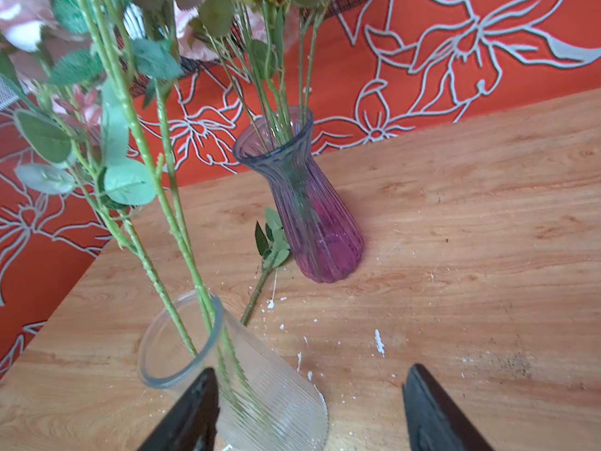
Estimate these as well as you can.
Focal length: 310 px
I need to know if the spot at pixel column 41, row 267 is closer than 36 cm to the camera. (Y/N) N
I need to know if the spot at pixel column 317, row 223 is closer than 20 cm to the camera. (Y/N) N
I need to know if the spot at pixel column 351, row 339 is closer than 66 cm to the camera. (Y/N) Y
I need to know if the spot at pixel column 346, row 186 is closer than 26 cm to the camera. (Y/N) N
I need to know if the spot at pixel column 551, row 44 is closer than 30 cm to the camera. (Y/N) N
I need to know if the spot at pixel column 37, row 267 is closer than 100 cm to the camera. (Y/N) Y
